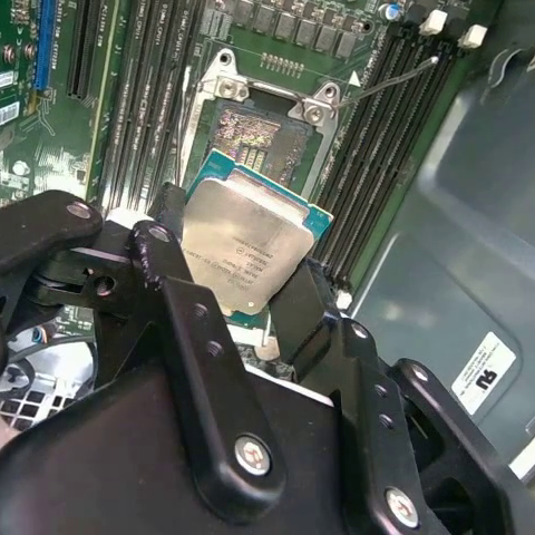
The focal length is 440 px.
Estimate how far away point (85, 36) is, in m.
0.209
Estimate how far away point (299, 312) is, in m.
0.137
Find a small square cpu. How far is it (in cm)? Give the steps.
Location: (242, 239)
Endpoints: (185, 210), (293, 272)
Span in pixels = sqrt((293 - 185)^2 + (272 - 210)^2) = 125 px
True span ≈ 4.2 cm
Distance = focal length * true span / span in pixels = 440 * 4.2 / 125 = 14.8 cm
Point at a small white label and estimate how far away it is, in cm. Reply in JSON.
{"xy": [484, 371], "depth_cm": 17.0}
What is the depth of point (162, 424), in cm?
6.8
